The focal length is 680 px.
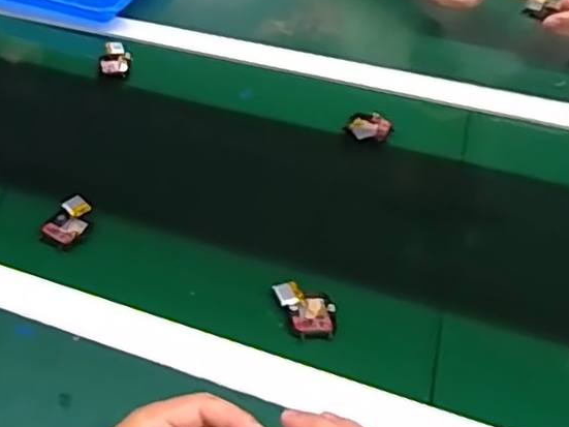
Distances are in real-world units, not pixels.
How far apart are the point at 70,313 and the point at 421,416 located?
11.26 inches

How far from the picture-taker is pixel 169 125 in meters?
0.81

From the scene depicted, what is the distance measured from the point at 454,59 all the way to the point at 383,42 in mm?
90

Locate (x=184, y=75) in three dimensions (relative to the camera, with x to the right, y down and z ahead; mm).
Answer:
(-121, -159, 790)

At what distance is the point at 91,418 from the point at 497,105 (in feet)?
1.86

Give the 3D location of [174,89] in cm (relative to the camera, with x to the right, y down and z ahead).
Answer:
(-13.3, -14.5, 79.3)

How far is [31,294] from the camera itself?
555 millimetres

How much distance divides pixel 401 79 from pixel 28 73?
83.7 cm

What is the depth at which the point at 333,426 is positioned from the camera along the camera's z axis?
0.38 meters

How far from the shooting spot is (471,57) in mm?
952

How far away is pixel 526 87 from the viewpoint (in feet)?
3.02

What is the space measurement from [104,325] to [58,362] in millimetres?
64

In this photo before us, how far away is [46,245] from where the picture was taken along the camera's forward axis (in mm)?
578

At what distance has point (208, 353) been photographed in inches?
22.10

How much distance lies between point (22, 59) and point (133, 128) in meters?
0.64

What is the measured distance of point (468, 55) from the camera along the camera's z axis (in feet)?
3.13

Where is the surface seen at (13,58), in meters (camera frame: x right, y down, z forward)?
(-0.540, -0.311, 1.282)

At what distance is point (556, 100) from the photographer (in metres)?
0.82
